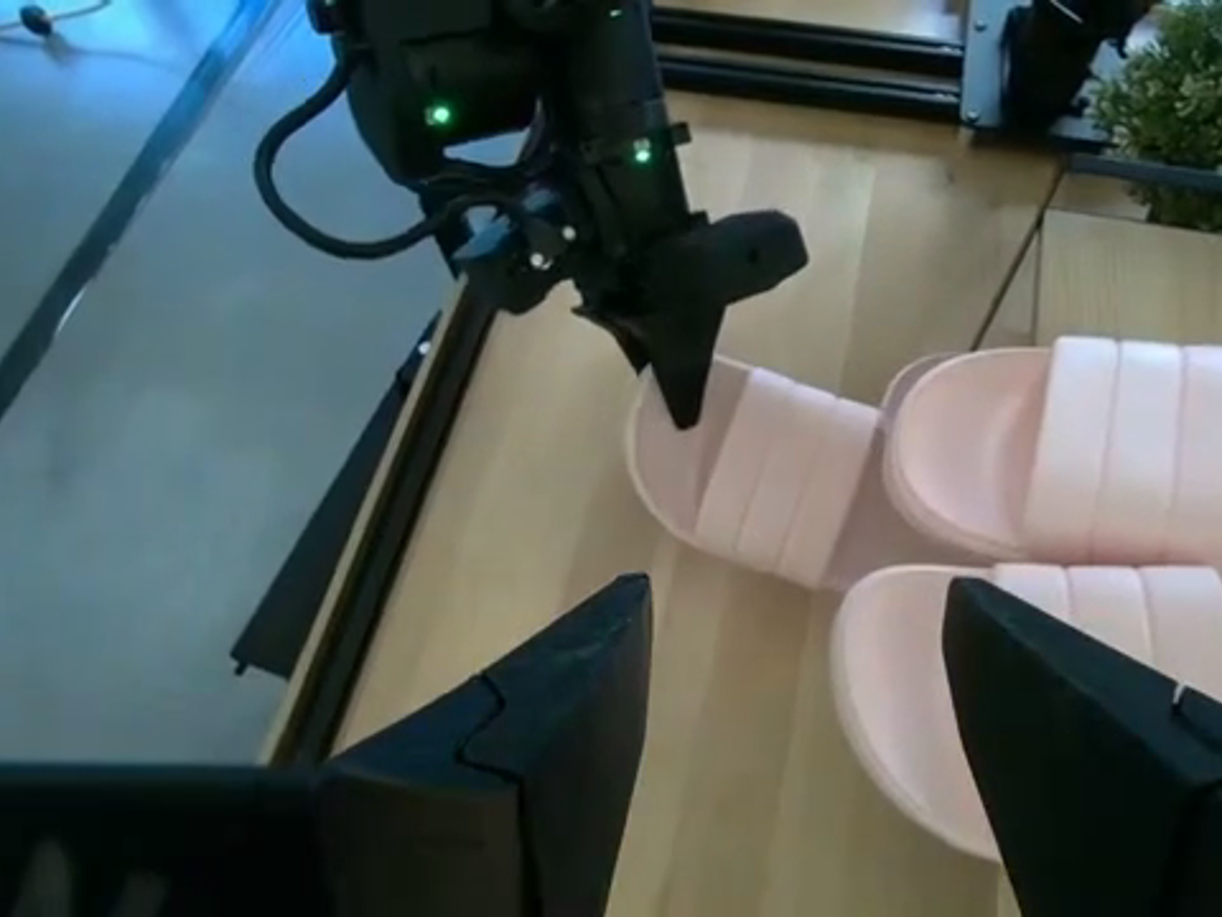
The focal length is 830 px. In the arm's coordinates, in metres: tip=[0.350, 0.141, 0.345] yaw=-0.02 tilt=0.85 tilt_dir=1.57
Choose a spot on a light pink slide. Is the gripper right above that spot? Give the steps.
Light pink slide: at (1095, 449)
Going straight down, the gripper lands at: (755, 840)
Offset right in the picture ≈ 0.121 m
Offset up in the picture ≈ 0.111 m
Picture right, in the arm's axes = (cos(yaw), sin(yaw)) = (cos(-0.02), sin(-0.02)) = (1.000, -0.020)
Picture up, in the arm's axes = (-sin(yaw), cos(yaw)) = (0.020, 1.000)
Move = offset right · picture right + offset up · picture up = 0.121 · (1.000, -0.020) + 0.111 · (0.020, 1.000) = (0.123, 0.109) m
New position = tip + move = (0.350, 0.141) + (0.123, 0.109) = (0.473, 0.250) m
Distance to move = √(0.123² + 0.109²) = 0.164 m
Lined up (within 0.02 m)? 0.164 ≥ 0.02, so no
